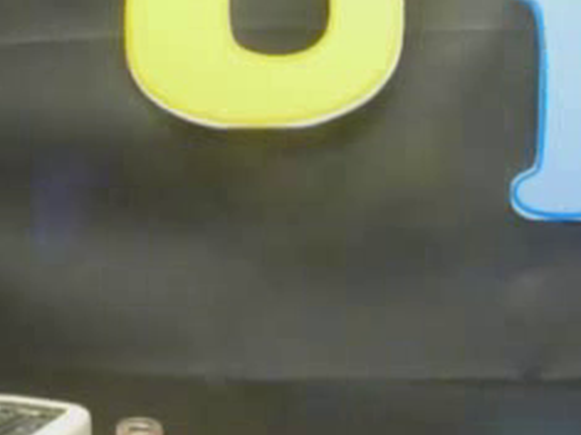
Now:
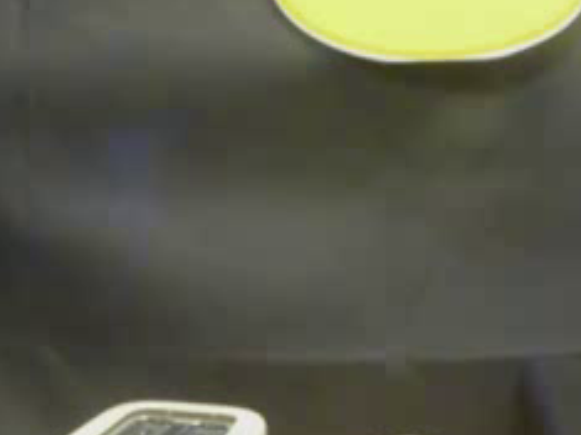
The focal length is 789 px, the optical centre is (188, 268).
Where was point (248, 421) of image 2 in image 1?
[74, 413]
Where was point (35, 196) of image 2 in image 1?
out of view
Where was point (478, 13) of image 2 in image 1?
[294, 88]
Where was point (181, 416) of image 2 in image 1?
[25, 407]
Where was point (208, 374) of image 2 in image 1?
[58, 378]
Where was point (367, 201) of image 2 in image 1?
[196, 241]
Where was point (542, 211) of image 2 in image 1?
[344, 254]
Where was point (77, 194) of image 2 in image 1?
out of view
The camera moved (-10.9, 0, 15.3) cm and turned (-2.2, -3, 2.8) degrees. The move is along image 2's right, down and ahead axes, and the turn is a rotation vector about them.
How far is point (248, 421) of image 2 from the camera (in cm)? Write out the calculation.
Same point in image 1: (74, 413)
Lens distortion: too large to triangulate
Depth ~ 57.0 cm
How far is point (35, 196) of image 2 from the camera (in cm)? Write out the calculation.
Same point in image 1: out of view, so can't triangulate
Depth ~ 76.8 cm
